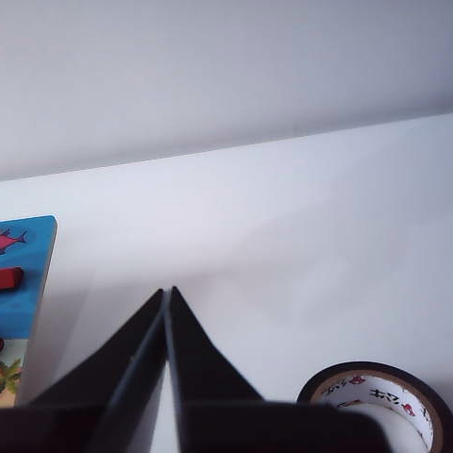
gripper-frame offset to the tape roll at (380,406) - right: 10 centimetres, down: 8 centimetres and forward: 3 centimetres
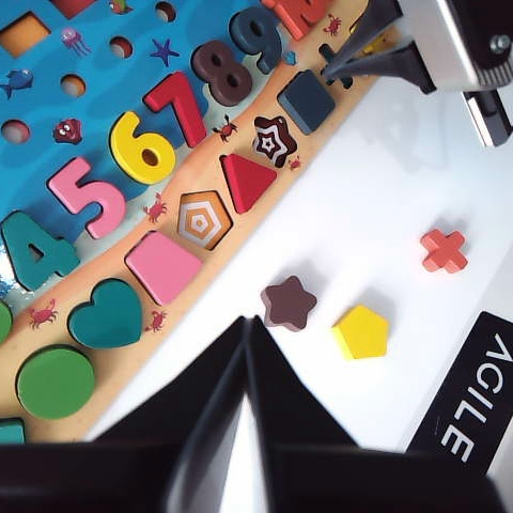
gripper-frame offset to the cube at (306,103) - right: 2 centimetres, up: 3 centimetres and forward: 23 centimetres
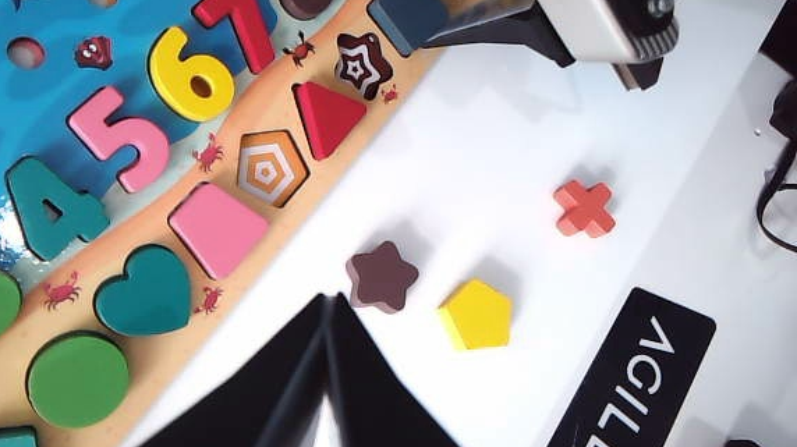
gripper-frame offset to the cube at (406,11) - right: 2 centimetres, up: 3 centimetres and forward: 22 centimetres
